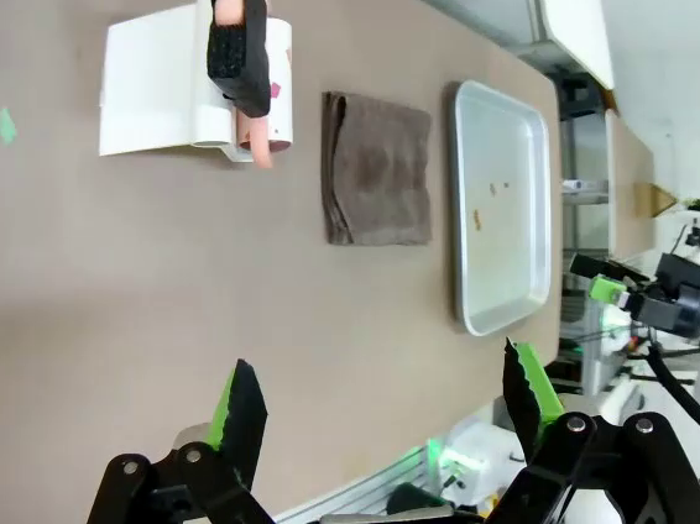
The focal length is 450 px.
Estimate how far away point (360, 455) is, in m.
0.490
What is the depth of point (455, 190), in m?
0.603
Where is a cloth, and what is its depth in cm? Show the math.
Position in the image: (375, 152)
Edges: (376, 100), (376, 245)
Apparent size = 245 − 100 = 145 px
True size ≈ 16.0 cm
Distance = focal length × true size ÷ apparent size = 450 × 16.0 ÷ 145 = 49.7 cm
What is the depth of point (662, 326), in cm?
40.5
